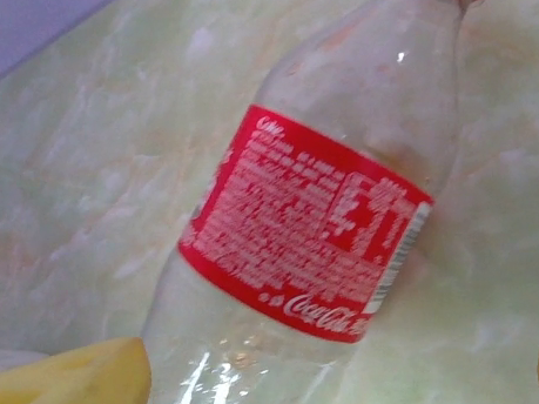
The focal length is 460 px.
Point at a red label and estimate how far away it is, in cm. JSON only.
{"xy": [303, 229], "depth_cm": 11.2}
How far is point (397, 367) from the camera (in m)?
0.143
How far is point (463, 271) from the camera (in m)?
0.142
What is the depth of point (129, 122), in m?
0.269
